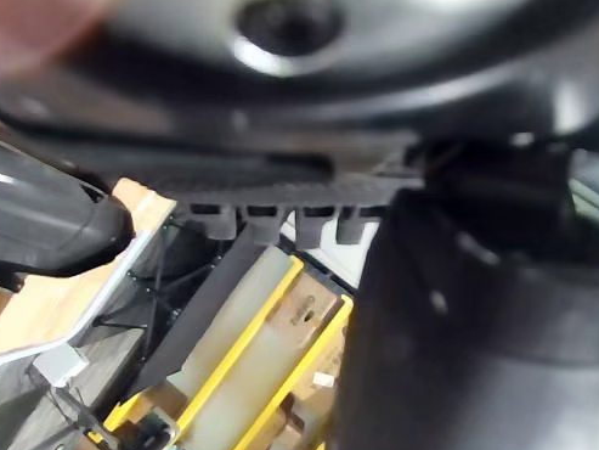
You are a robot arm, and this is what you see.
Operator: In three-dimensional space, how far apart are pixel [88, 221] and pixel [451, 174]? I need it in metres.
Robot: 0.476
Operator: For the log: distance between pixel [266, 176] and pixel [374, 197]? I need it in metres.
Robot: 0.023
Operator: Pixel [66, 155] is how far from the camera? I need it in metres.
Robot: 0.059
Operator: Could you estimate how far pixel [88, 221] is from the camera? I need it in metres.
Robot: 0.441
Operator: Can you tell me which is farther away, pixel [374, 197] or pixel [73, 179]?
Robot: pixel [73, 179]
